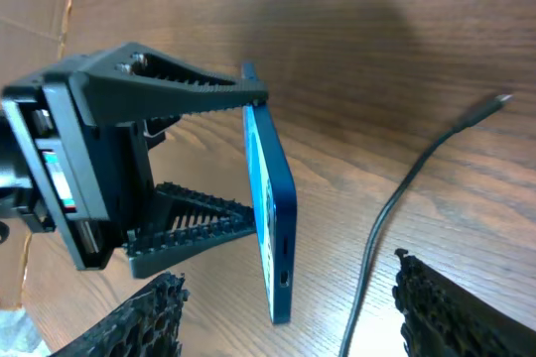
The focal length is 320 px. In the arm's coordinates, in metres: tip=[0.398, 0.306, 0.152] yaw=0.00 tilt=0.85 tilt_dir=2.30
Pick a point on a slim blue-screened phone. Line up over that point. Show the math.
Slim blue-screened phone: pixel (272, 183)
Spot straight below the gripper: (417, 259)
Error right in the image ≈ 0.000 m
Error up in the image ≈ 0.033 m
Image right, in the arm's axes = (cos(yaw), sin(yaw)) = (cos(0.00), sin(0.00)) = (1.000, 0.000)
Image up, in the arm's axes = (-sin(yaw), cos(yaw)) = (0.000, 1.000)
Move = error right × image right + error up × image up = 0.000 × (1.000, 0.000) + 0.033 × (0.000, 1.000) = (0.000, 0.033) m
Goal = tip + move = (0.398, 0.306) + (0.000, 0.033) = (0.398, 0.339) m
Distance to move = √(0.000² + 0.033²) = 0.033 m
Lined up before the move (within 0.02 m)? 0.033 ≥ 0.02, so no
